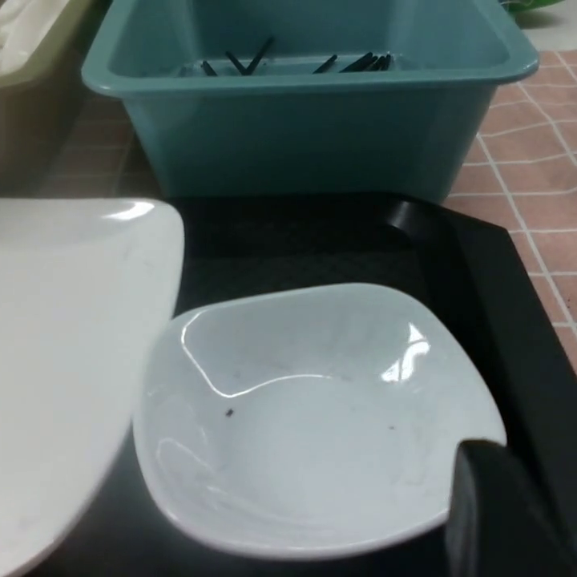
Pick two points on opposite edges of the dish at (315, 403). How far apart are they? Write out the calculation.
Real size: about 13.0 cm
Opposite edges: (136, 451), (490, 397)
Size in pixels = sqrt((490 - 136)^2 + (451 - 397)^2) = 358 px
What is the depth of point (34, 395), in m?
0.316
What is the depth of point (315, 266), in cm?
38.7
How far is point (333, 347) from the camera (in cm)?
31.8
